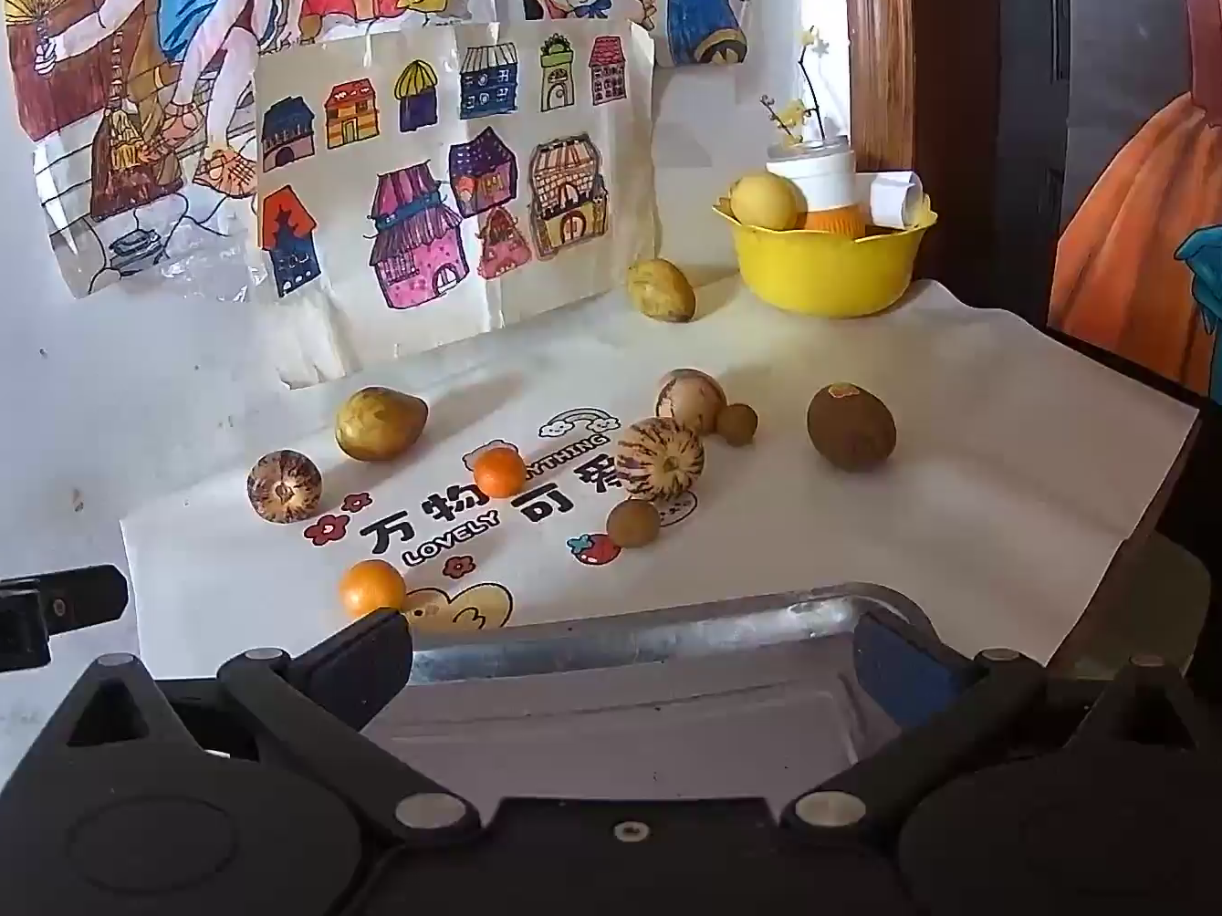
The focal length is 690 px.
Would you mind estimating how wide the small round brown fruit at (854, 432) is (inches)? 2.4 in
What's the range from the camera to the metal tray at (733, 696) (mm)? 293 mm
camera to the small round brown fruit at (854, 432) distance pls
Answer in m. 0.408 m
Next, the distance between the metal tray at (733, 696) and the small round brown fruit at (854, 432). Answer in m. 0.191 m
